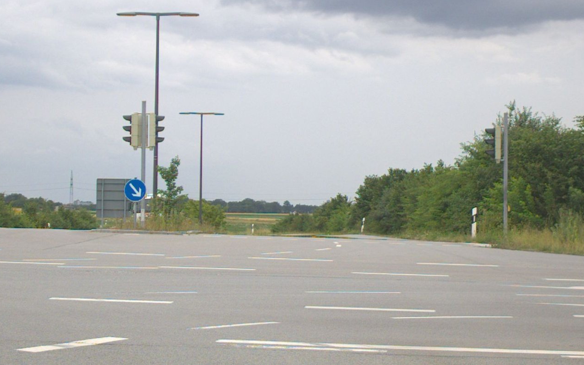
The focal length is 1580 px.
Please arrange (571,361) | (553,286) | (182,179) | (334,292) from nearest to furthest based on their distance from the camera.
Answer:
(571,361) → (334,292) → (553,286) → (182,179)

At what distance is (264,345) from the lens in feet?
46.2

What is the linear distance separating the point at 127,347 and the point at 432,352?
268 centimetres

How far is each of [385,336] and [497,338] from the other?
1.09 m

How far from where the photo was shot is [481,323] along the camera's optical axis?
1676 cm

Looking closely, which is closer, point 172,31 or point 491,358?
point 491,358

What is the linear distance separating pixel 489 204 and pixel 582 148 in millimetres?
6415

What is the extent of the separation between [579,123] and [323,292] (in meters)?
32.6

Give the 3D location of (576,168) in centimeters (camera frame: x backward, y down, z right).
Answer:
(-4864, -41, 875)

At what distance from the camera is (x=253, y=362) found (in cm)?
1284

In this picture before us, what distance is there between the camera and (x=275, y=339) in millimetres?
14442

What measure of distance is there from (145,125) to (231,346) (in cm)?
3026

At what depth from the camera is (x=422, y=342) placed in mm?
14620

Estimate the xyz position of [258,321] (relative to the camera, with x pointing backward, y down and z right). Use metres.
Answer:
(-16.07, 1.41, -0.34)

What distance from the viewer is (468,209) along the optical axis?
56574 mm

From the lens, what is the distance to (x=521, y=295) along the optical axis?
68.9 ft

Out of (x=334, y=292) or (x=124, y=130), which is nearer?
(x=334, y=292)

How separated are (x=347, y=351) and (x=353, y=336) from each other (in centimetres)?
134

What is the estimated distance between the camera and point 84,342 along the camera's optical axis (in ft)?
44.9

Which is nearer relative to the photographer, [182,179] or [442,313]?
[442,313]

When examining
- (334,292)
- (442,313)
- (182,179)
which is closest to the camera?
(442,313)

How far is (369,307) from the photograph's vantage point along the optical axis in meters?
18.3

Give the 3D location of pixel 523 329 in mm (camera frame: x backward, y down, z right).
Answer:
(-16225, 1501, 2372)
